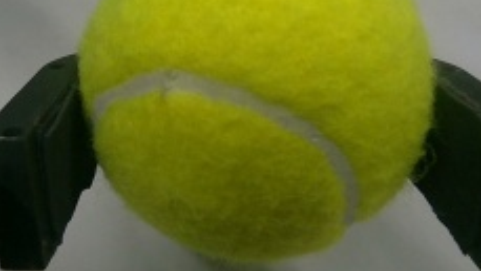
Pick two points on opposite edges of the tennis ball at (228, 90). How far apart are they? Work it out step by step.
Actual span ≈ 5.3 cm
Opposite edges: (94, 124), (426, 41)
Span in pixels = √((426 − 94)² + (124 − 41)²) = 342 px
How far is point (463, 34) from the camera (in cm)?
21.0
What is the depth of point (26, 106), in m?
0.074
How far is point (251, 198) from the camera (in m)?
0.064
